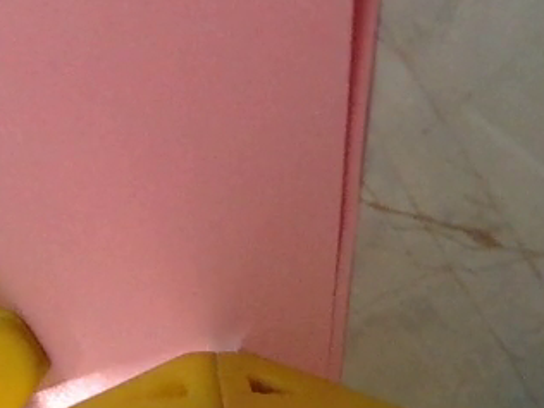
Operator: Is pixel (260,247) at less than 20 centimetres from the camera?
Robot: Yes
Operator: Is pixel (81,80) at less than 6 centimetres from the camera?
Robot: No
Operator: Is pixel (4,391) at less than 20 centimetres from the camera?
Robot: Yes
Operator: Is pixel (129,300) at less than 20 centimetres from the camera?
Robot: Yes
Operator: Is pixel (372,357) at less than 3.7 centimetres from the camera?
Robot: No
